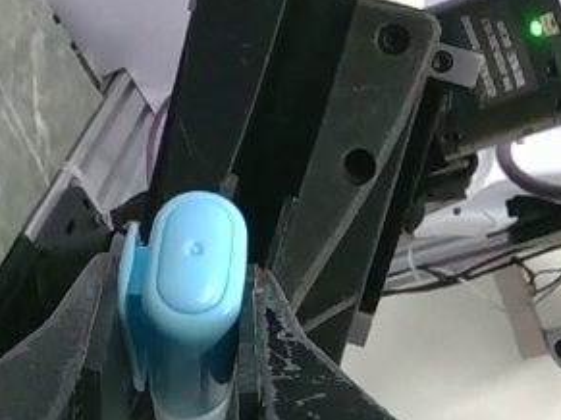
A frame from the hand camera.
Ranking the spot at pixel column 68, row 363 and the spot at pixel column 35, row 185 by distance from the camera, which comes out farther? the spot at pixel column 35, row 185
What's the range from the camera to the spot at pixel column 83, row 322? approx. 0.109 m
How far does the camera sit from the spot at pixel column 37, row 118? approx. 0.645 m
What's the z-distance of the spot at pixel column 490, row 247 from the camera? approx. 0.811 m
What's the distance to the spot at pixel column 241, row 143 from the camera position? approx. 0.201 m
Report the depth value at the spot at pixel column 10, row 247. approx. 0.569 m
